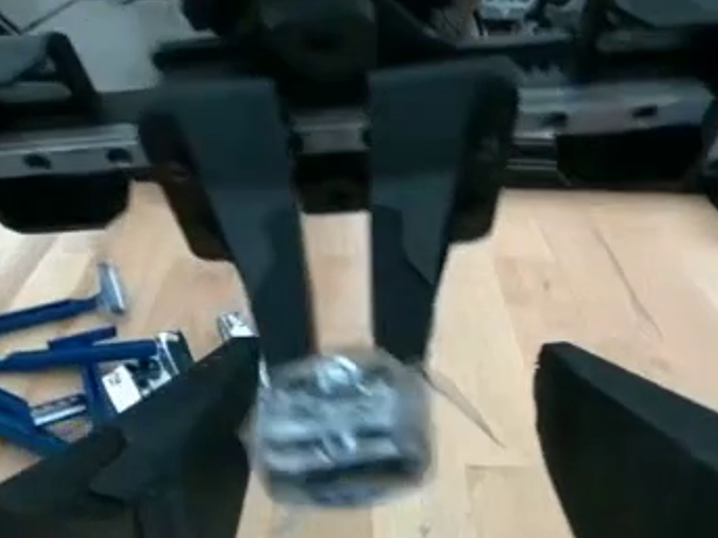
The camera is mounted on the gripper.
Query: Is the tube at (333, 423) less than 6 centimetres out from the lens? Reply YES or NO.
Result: NO
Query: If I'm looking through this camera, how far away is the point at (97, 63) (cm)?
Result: 334.1 centimetres
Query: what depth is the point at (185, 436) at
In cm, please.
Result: 7.1 centimetres
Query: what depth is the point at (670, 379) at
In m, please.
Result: 0.405 metres
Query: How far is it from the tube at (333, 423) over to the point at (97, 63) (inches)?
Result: 143.9 inches
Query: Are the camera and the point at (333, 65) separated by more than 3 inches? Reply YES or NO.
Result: YES
